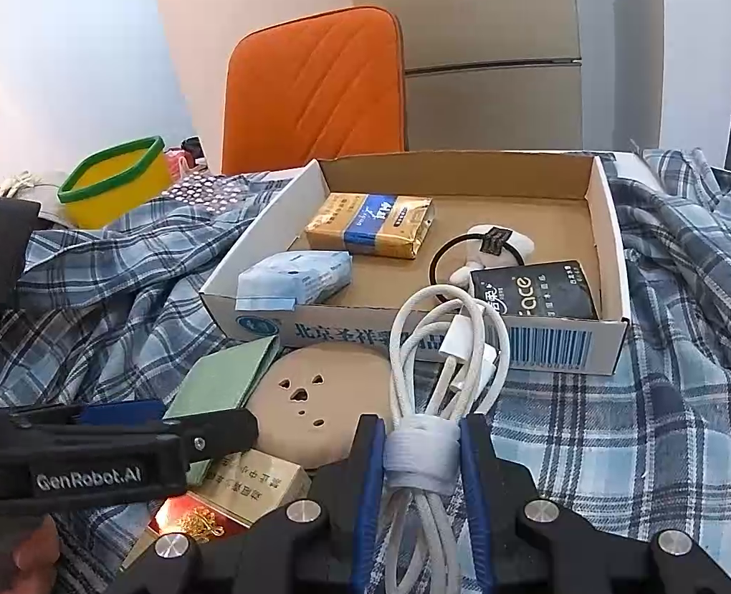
Could you check if the cardboard box near x=608, y=231 is closer to the camera than 0.4 metres? yep
what depth is the blue plaid shirt near x=709, y=403 at It's roughly 0.160 metres from the lens.
What depth would a depth sensor at the camera report for the point at x=356, y=180? The depth is 0.382 metres.
